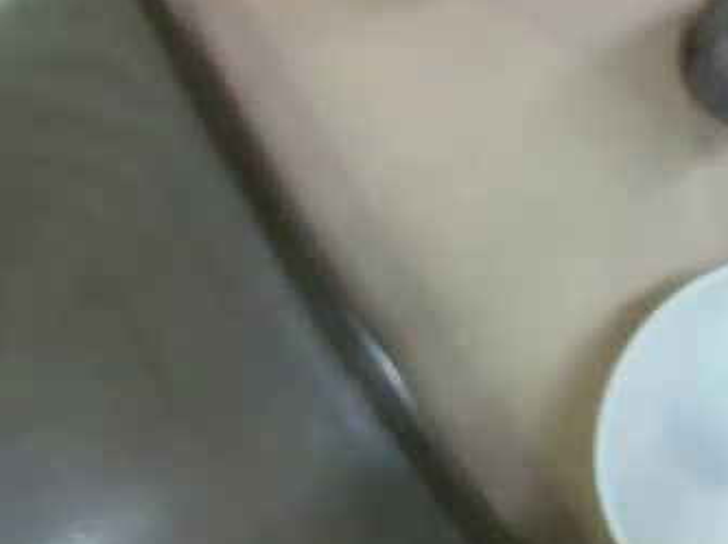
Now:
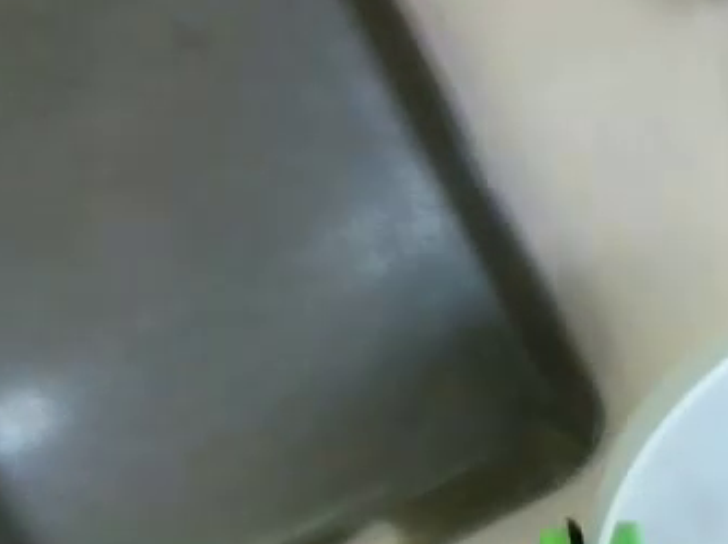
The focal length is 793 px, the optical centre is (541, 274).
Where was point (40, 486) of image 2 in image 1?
out of view
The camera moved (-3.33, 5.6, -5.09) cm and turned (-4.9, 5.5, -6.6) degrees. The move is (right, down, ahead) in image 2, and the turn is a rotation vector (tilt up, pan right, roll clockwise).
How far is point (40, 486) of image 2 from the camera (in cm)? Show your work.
Same point in image 1: out of view, so can't triangulate
Depth by eye ≈ 28.8 cm
